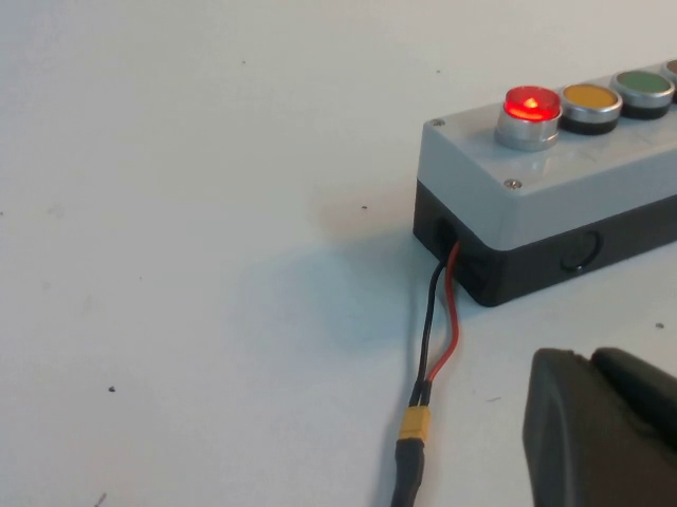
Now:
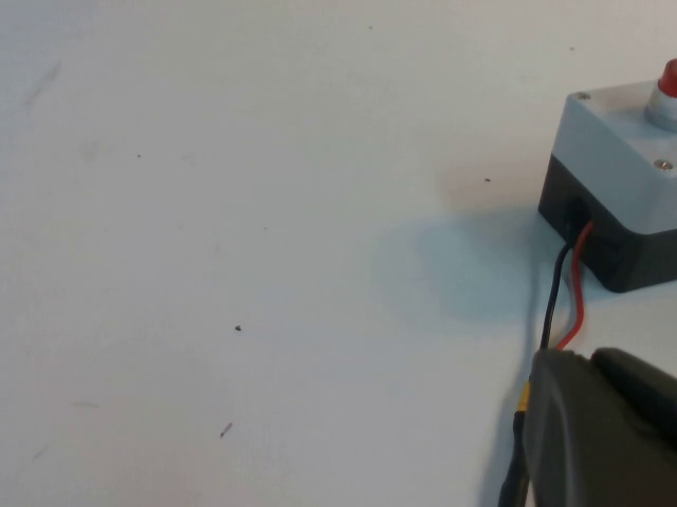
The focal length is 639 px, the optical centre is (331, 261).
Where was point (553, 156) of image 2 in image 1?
[419, 181]
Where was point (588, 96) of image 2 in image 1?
[443, 122]
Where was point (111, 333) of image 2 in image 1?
out of view
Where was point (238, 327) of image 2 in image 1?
[112, 388]
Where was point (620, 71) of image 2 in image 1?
[483, 90]
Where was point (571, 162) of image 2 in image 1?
[434, 186]
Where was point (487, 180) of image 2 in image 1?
[363, 207]
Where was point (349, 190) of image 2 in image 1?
[227, 227]
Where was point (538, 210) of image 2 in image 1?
[413, 232]
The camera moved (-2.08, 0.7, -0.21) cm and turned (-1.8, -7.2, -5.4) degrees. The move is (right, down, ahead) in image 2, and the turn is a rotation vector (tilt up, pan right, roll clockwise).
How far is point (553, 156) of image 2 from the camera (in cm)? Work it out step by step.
Same point in image 1: (419, 181)
Lens distortion: small
With the camera's turn undone = (419, 181) rotated by (1.8, 7.2, 5.4) degrees = (512, 171)
Shift in x = 512 - 553 = -41 px
Pixels from centre = 512 - 331 = 181 px
Depth = (focal length * move right - pixels from centre * move ahead) / shift = (639 * (-2.08) - 181 * (-0.21)) / (-41) = (-1329.12 - (-38.01)) / (-41) = -1291.11 / (-41) = 31.5 cm
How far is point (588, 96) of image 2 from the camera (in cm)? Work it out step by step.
Same point in image 1: (443, 122)
Lens distortion: small
With the camera's turn undone = (443, 122) rotated by (1.8, 7.2, 5.4) degrees = (543, 112)
Shift in x = 543 - 588 = -45 px
Pixels from centre = 543 - 331 = 212 px
Depth = (focal length * move right - pixels from centre * move ahead) / shift = (639 * (-2.08) - 212 * (-0.21)) / (-45) = (-1329.12 - (-44.52)) / (-45) = -1284.6 / (-45) = 28.5 cm
